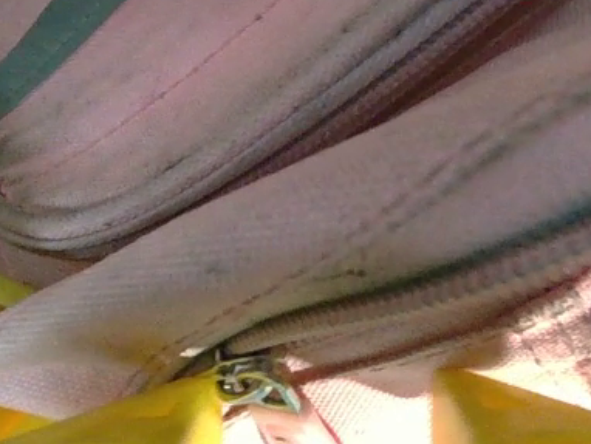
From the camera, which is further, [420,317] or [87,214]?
[87,214]

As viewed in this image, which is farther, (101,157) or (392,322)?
(101,157)

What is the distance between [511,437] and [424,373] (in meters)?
0.024

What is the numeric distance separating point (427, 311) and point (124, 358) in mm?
41

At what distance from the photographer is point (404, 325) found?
85mm

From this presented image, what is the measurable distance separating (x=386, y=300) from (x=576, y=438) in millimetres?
27

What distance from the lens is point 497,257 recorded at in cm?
7.3

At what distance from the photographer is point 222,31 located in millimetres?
104

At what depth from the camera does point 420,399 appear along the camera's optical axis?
10.1cm

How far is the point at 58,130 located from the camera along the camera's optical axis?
115mm

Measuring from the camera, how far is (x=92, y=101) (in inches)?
4.44

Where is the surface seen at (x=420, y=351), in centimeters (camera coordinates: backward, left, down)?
(-8.9, -1.8, 1.9)

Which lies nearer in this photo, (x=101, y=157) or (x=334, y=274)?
(x=334, y=274)

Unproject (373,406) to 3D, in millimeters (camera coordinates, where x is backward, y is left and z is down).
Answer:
(-102, -13, 30)

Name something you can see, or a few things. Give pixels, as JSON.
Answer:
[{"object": "bag", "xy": [279, 5]}]

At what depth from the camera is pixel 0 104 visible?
0.124 metres

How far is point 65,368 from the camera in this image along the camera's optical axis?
8.5 cm
